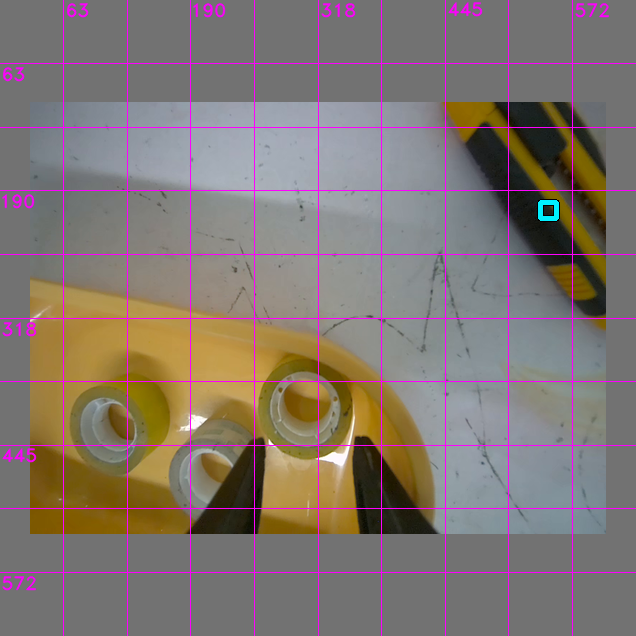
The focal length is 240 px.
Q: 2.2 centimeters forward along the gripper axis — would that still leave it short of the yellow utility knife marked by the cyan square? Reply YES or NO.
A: YES
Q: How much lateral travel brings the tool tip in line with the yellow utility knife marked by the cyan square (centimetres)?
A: right 10.3
